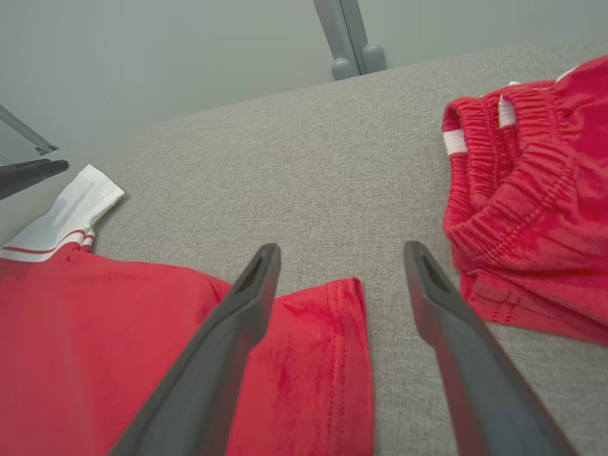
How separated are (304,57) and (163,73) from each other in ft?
1.034

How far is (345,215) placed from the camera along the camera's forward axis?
0.187m

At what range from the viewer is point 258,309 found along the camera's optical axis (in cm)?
8.5

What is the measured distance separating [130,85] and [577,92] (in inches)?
32.69

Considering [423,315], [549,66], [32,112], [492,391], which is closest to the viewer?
[492,391]

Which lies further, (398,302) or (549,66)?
(549,66)

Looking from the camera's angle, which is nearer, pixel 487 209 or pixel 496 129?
pixel 487 209

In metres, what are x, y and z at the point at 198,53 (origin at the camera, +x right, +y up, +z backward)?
(-0.203, 0.341, -0.621)

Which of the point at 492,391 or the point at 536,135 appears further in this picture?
the point at 536,135

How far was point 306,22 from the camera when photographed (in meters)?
0.525

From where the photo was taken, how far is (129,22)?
60.0 cm

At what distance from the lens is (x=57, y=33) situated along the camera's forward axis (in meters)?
0.652

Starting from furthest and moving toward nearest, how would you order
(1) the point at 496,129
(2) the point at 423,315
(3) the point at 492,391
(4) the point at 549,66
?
(4) the point at 549,66 > (1) the point at 496,129 > (2) the point at 423,315 > (3) the point at 492,391

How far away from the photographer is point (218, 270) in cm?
20.3

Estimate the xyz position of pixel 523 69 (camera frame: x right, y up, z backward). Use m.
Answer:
(0.157, 0.113, -0.206)

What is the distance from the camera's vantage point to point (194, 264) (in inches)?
8.49

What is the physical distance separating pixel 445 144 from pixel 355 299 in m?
0.104

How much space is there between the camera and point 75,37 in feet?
2.134

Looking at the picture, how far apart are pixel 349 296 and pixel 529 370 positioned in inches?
3.05

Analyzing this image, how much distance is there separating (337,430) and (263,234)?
11.9 cm

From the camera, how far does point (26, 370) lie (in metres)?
0.225

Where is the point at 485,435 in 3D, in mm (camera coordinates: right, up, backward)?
(33, -38, -54)

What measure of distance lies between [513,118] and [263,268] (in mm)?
145
